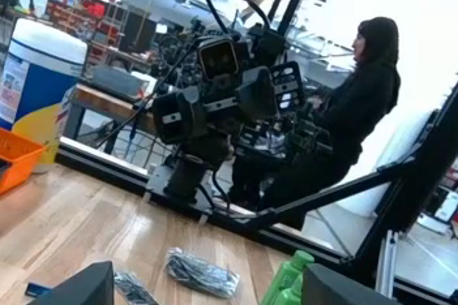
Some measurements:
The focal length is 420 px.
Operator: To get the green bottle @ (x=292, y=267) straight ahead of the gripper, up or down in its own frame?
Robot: Down.
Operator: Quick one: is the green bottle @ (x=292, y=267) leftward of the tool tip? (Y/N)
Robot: N.
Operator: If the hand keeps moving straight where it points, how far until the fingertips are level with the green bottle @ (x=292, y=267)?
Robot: Around 320mm.
